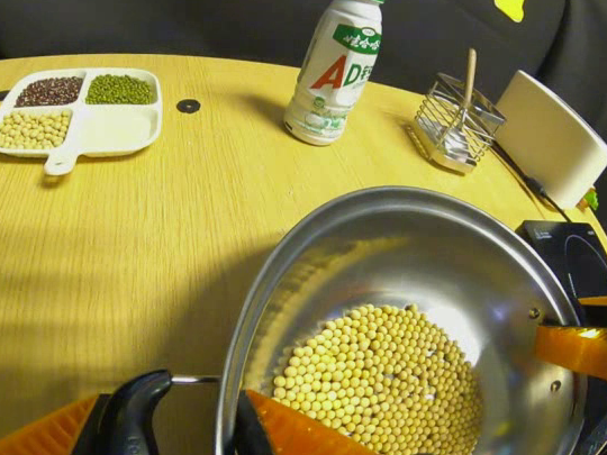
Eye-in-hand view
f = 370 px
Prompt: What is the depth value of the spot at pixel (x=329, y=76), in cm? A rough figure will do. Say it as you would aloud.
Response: Thirty-one centimetres.

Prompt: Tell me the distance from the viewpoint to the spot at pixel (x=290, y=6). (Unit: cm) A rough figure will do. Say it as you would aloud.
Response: Forty-nine centimetres.

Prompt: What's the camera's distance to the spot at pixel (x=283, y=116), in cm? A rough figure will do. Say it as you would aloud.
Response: Forty centimetres.

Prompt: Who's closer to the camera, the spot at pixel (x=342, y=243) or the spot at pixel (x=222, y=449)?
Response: The spot at pixel (x=222, y=449).

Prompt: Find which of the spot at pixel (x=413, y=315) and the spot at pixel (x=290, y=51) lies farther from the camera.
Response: The spot at pixel (x=290, y=51).

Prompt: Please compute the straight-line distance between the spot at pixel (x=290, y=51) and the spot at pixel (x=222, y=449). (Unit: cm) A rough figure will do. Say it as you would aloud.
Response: Sixty-three centimetres.

